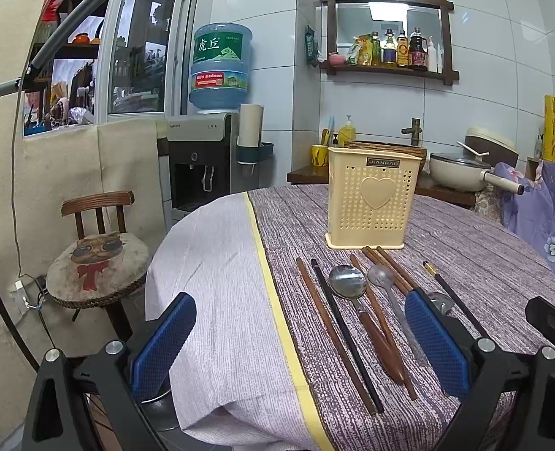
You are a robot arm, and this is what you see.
In this photo, of the wooden chair at (98, 255) and the spot at pixel (122, 32), the one closer to the camera is the wooden chair at (98, 255).
The vector from the spot at pixel (122, 32) to the wooden-handled spoon at (347, 282) has a length of 120.3 cm.
The distance between the lens and the cream perforated utensil holder at (373, 198) is 36.8 cm.
